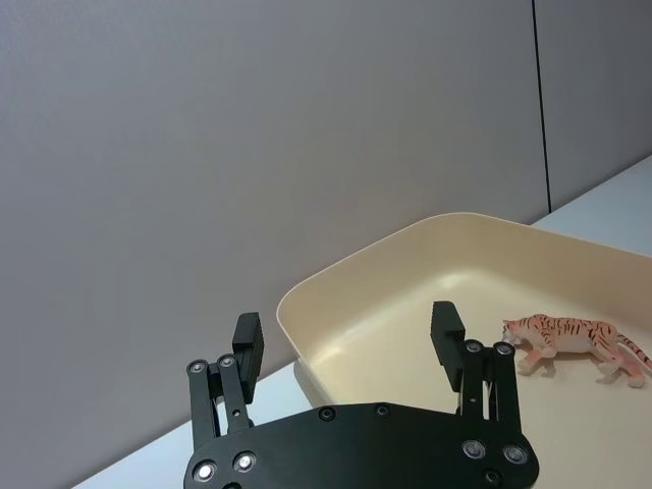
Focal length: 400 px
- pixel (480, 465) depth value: 0.10 meters.
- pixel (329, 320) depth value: 0.41 meters.
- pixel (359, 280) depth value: 0.42 meters.
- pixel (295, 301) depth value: 0.39 meters.
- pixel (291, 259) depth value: 0.40 meters.
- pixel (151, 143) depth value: 0.31 meters.
